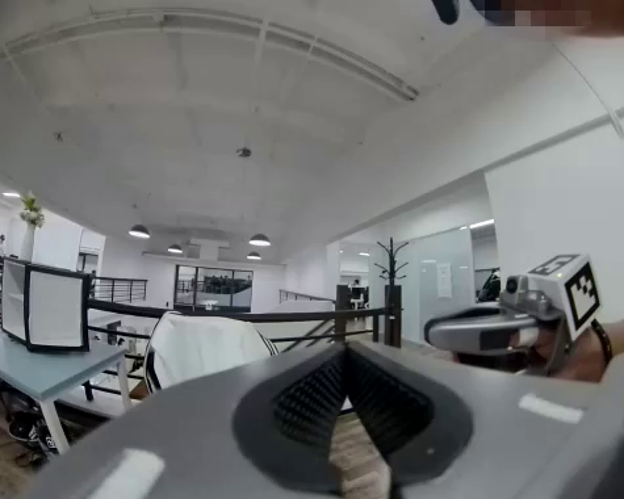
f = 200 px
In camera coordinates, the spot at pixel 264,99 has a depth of 2.266 m.
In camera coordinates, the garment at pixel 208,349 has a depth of 0.546 m.
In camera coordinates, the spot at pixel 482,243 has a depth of 3.881 m.
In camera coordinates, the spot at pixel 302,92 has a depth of 2.124 m.
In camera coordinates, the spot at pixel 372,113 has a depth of 2.305 m.
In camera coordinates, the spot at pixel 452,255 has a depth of 3.099 m.
